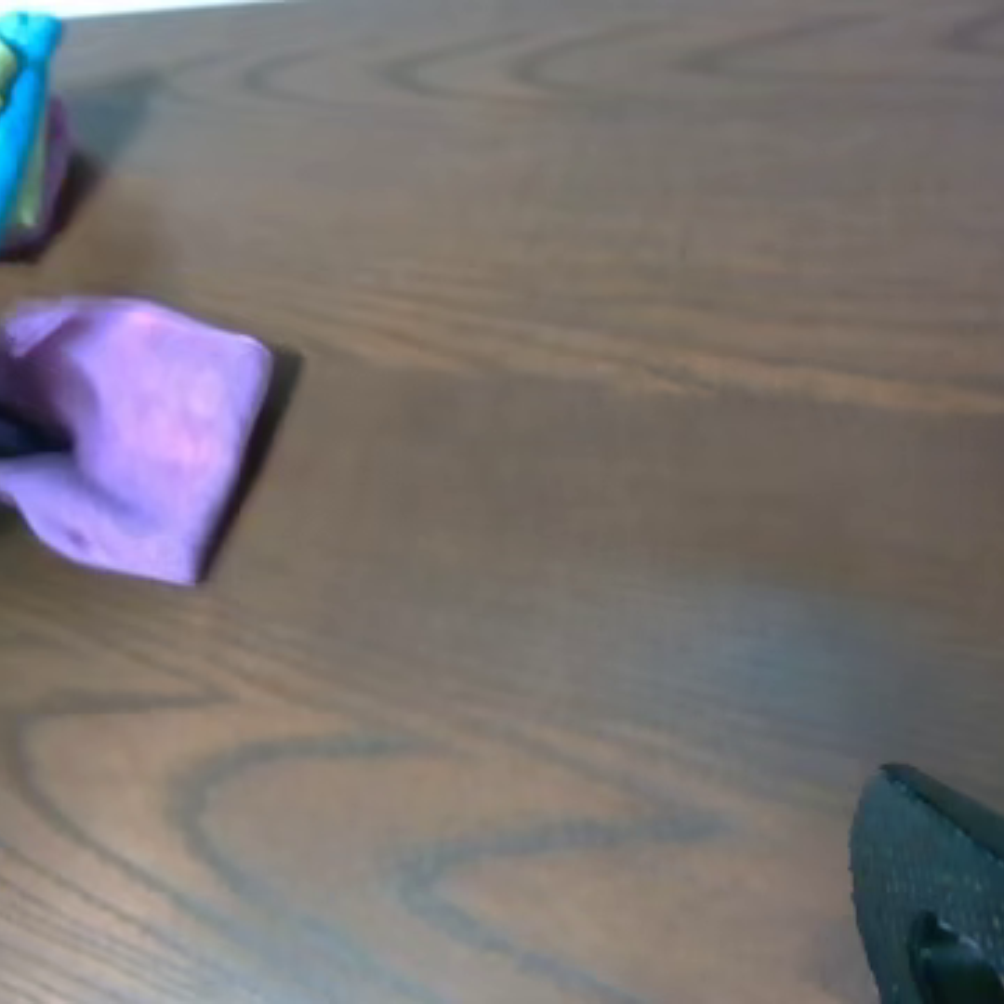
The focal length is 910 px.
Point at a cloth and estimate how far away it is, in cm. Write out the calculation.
Position in the image: (118, 372)
Opposite edges: (61, 551), (144, 302)
Apparent size = √((144 − 61)² + (551 − 302)²) = 262 px
Actual size ≈ 13.1 cm
Depth = focal length × actual size / apparent size = 910 × 13.1 / 262 = 45.5 cm
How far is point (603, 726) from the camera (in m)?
0.329
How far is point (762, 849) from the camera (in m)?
0.294
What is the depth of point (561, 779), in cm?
32.2
